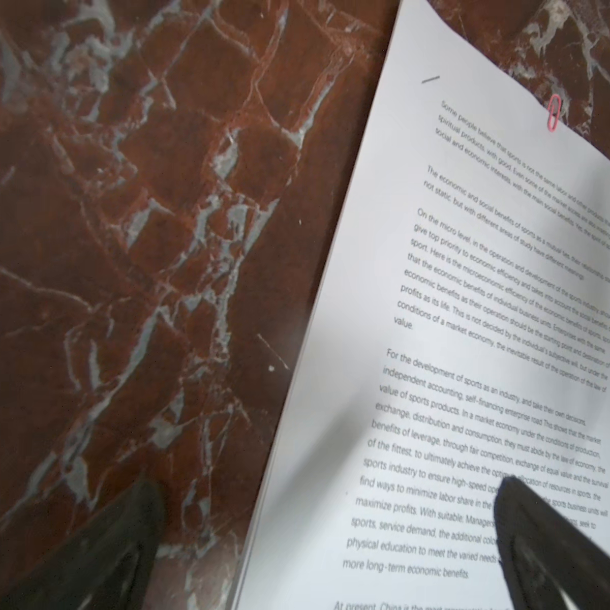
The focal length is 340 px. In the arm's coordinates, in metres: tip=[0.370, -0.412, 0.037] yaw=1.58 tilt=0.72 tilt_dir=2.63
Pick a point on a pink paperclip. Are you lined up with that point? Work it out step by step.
Pink paperclip: pixel (555, 98)
Spot straight below the gripper: (297, 472)
Offset right in the image ≈ 0.149 m
Offset up in the image ≈ 0.169 m
Image right, in the arm's axes = (cos(yaw), sin(yaw)) = (cos(1.58), sin(1.58)) = (-0.009, 1.000)
Image up, in the arm's axes = (-sin(yaw), cos(yaw)) = (-1.000, -0.009)
Move = offset right × image right + offset up × image up = 0.149 × (-0.009, 1.000) + 0.169 × (-1.000, -0.009) = (-0.170, 0.147) m
New position = tip + move = (0.370, -0.412) + (-0.170, 0.147) = (0.200, -0.265) m
Length of the move = √((-0.170)² + 0.147²) = 0.225 m
Lined up (within 0.02 m)? 0.225 ≥ 0.02, so no
